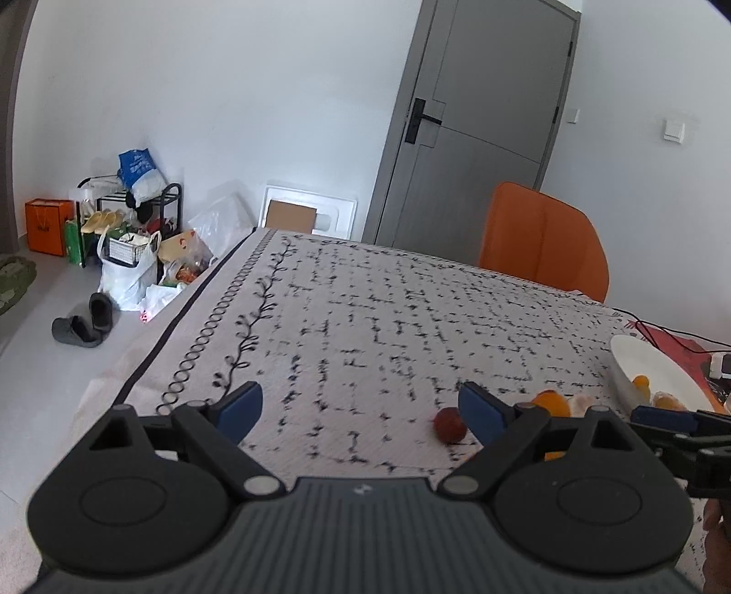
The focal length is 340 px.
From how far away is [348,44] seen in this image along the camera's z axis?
4.163 feet

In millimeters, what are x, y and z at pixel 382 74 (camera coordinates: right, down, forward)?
(92, -1102, 1356)

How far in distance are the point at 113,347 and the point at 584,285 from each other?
1702mm

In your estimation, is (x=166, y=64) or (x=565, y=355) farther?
(x=166, y=64)

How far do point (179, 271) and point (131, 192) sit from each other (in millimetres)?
485

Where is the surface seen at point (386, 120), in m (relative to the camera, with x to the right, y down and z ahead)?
(0.113, -0.891, 1.473)

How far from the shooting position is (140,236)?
4.276 ft

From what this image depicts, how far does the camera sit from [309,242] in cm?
47.0

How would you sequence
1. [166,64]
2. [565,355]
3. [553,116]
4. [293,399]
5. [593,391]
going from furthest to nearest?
[553,116], [166,64], [565,355], [593,391], [293,399]

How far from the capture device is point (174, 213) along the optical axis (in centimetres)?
157.5

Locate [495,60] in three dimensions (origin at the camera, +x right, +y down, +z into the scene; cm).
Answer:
(67.4, -123.9, 129.6)

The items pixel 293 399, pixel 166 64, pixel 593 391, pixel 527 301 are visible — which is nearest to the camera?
pixel 293 399

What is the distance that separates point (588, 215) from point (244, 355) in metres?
1.540

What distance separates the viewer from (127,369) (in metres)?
0.192

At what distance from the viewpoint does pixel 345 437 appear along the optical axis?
0.199 meters

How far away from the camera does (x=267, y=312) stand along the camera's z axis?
0.298m

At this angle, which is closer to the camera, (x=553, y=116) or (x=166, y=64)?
(x=166, y=64)

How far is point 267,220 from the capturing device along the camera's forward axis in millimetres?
1624

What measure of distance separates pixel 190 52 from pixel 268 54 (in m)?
0.435

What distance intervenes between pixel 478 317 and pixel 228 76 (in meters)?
1.672

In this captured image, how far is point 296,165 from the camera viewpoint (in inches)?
61.63

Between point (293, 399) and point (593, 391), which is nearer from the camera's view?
point (293, 399)

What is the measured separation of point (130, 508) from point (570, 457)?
0.092 m
